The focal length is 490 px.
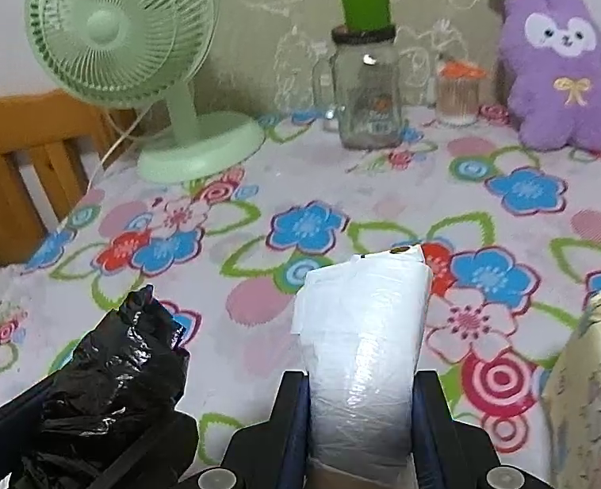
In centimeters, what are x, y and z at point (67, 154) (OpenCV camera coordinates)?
(-40.6, -15.7, 77.1)

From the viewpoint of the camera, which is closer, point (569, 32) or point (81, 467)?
point (81, 467)

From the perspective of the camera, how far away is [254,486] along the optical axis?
0.256ft

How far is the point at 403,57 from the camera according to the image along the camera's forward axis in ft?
2.04

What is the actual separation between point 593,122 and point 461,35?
21.7cm

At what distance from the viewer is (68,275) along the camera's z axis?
1.512 feet

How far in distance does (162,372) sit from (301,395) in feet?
0.14

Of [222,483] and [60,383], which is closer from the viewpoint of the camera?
[222,483]

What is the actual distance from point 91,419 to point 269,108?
2.072ft

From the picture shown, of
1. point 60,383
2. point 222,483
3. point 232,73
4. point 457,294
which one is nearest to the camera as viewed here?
point 222,483

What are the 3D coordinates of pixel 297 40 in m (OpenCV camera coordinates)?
(-0.009, -0.280, 0.634)

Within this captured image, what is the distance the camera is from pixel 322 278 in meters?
0.13

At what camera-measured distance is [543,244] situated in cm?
37.9

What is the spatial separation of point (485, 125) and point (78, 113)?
60.8 cm

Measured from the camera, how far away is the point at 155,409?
125 mm

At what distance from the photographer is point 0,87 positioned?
73.3 centimetres

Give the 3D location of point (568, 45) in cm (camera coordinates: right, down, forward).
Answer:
(30.1, -23.4, 46.8)

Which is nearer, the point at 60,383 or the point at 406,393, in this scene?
the point at 406,393

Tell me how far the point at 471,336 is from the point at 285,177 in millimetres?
295

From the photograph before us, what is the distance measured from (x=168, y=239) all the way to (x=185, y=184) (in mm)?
111

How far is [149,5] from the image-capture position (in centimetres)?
41.8

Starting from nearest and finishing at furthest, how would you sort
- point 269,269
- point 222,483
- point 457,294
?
point 222,483 → point 457,294 → point 269,269

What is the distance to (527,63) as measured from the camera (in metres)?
0.49
